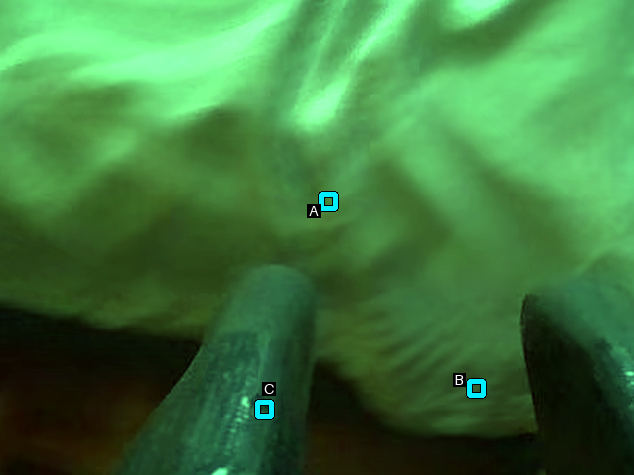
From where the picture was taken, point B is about 25.4 centimeters away.
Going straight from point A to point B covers 10.2 centimeters.
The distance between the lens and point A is 22.6 centimeters.
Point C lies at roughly 6.3 centimeters from the camera.
